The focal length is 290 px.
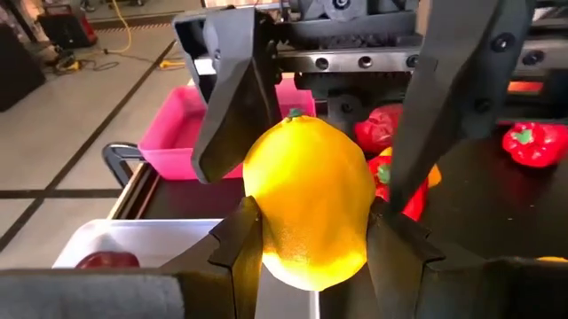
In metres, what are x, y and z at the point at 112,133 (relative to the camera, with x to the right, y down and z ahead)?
(-1.292, -0.214, 2.124)

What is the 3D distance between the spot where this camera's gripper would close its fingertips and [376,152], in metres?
0.336

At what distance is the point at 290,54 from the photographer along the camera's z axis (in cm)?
14.1

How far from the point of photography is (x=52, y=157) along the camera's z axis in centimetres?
197.0

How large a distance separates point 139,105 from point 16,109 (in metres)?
1.194

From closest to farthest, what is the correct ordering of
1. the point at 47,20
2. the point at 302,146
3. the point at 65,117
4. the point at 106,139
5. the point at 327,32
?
the point at 302,146 < the point at 327,32 < the point at 106,139 < the point at 65,117 < the point at 47,20

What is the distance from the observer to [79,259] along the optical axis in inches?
11.46

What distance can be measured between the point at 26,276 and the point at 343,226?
3.04 inches

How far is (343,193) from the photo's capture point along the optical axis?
0.303ft

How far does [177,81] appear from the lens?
2.623 metres

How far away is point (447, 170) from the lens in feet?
1.321

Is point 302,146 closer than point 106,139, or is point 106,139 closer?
point 302,146

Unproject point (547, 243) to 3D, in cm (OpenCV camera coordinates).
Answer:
(28.7, 8.9, 31.3)

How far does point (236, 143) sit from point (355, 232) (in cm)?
5.2

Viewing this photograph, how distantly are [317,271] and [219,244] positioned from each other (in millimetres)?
43

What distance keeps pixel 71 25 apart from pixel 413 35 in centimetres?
437.9

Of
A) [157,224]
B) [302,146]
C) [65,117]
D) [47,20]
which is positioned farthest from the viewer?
[47,20]

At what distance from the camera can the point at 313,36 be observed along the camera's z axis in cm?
13.7

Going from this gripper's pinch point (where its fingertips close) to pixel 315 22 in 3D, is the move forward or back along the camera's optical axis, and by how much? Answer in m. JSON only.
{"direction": "forward", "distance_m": 0.023}

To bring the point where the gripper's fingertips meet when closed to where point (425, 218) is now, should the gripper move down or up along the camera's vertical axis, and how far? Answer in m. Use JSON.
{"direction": "down", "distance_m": 0.050}

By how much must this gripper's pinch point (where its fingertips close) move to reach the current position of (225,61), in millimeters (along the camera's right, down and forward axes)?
(-34, -59, 5)

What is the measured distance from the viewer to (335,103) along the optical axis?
0.514 feet

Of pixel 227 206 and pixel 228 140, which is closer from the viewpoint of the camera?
pixel 228 140

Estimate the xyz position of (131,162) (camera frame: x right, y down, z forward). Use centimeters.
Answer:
(-25.1, 0.1, 46.6)

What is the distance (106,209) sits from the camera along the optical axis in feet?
5.154

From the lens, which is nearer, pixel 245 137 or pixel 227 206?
pixel 245 137

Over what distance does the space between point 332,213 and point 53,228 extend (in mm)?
1919
